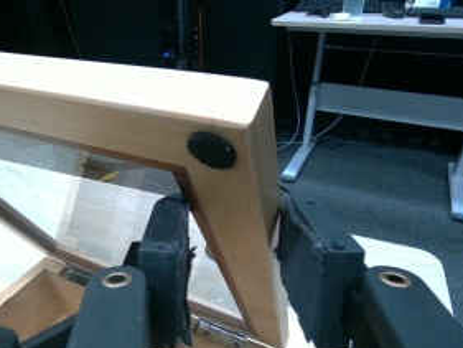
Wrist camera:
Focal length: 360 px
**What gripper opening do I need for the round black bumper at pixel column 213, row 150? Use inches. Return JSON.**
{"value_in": 0.4}

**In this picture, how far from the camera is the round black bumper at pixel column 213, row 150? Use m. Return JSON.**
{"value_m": 0.072}

